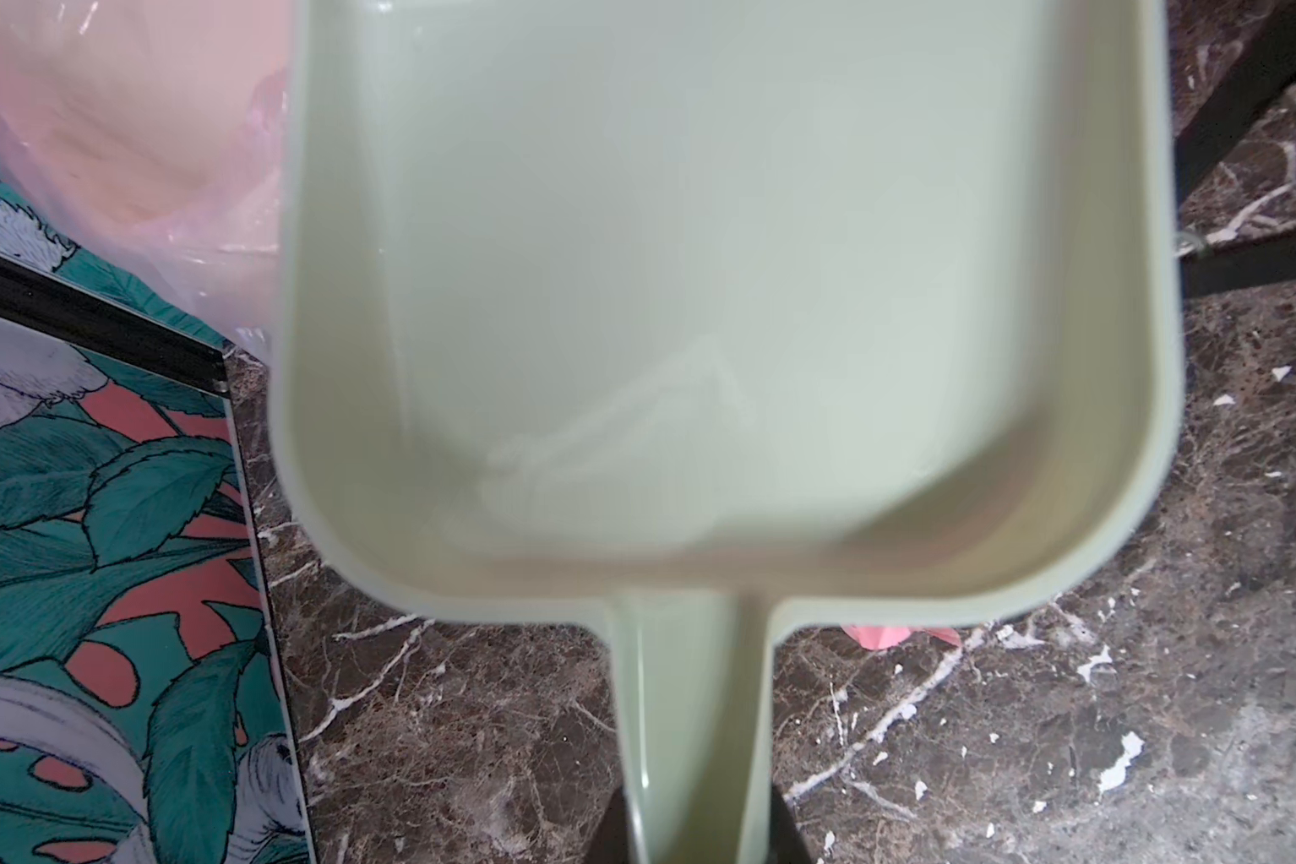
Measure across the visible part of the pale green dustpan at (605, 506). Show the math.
Physical size ~ 10.7 cm
Endpoints: (291, 506), (1148, 506)
Size in the image = 1148 - 291 = 857 px
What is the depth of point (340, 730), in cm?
41.1
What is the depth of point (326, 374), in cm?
8.5
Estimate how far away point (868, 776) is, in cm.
30.8
